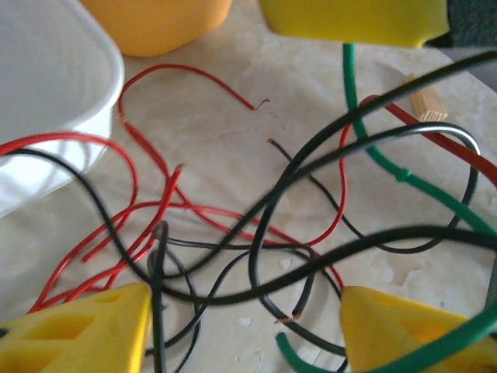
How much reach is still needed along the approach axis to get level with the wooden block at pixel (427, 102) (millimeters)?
271 mm
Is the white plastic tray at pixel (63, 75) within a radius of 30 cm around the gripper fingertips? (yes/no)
yes
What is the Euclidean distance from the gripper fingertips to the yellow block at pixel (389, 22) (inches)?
3.1 in
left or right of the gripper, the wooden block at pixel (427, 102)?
right
